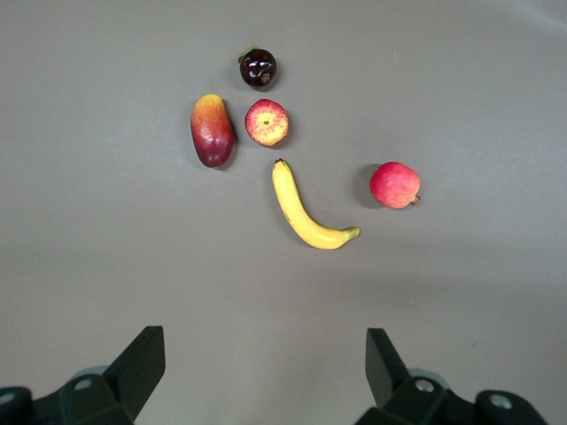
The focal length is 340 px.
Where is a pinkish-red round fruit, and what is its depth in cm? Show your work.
Location: (394, 183)
Edges: (369, 185), (419, 185)
Size in pixels = 419 - 369 = 50 px
Real size ~ 7.8 cm
Depth = focal length * real size / size in pixels = 340 * 7.8 / 50 = 53.0 cm
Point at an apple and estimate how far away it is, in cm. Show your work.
Location: (267, 121)
Edges: (251, 106), (283, 138)
Size in pixels = sqrt((283 - 251)**2 + (138 - 106)**2) = 45 px
Real size ~ 7.2 cm
Depth = focal length * real size / size in pixels = 340 * 7.2 / 45 = 54.4 cm
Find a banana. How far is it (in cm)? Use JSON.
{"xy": [320, 236], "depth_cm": 59.1}
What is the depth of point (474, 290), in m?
0.626
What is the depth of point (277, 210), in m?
0.626
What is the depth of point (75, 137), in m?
0.621
